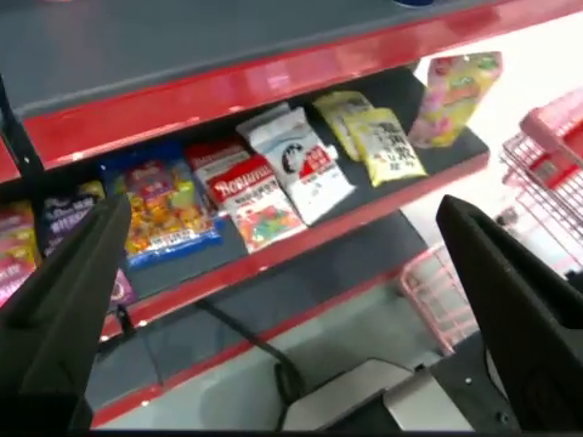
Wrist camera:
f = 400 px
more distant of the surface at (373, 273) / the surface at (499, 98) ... the surface at (499, 98)
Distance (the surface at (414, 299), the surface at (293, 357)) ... 0.379 metres
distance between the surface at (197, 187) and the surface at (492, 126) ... 1.711 metres
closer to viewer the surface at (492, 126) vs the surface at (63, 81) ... the surface at (63, 81)
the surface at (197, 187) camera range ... 0.732 metres
